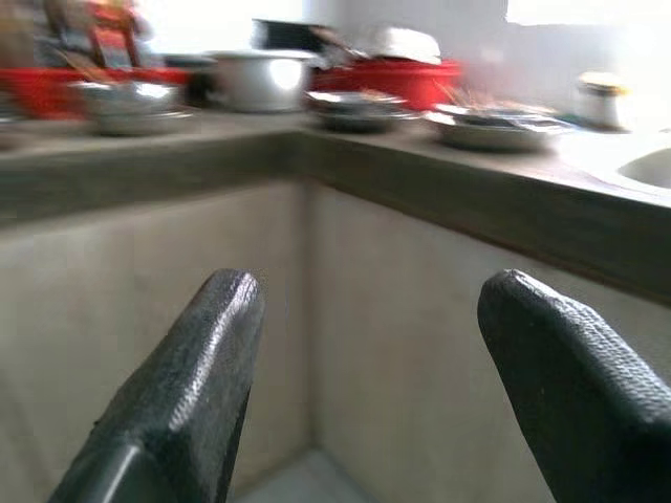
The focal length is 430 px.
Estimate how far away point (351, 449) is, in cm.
89.1
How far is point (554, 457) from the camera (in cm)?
7.2
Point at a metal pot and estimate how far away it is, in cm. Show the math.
Pixel: (259, 81)
Edge pixels: (219, 81), (307, 81)
Size in pixels = 307 - 219 = 88 px
Physical size: about 18.7 cm
Distance = focal length * physical size / size in pixels = 430 * 18.7 / 88 = 91.4 cm
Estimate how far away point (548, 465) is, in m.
0.074
